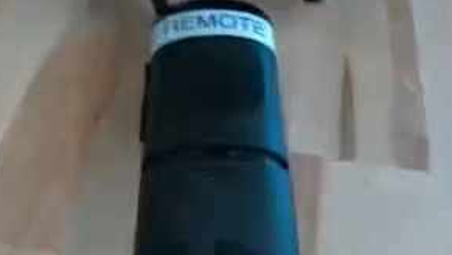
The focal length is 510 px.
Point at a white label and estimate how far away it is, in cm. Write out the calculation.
Position in the image: (204, 22)
Edges: (154, 32), (272, 29)
Apparent span = sqrt((272 - 154)^2 + (32 - 29)^2) = 118 px
True span: about 3.7 cm
Depth = focal length * true span / apparent span = 510 * 3.7 / 118 = 16.0 cm
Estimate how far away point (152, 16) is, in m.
0.192
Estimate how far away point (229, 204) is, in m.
0.120
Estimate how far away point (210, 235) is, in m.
0.115
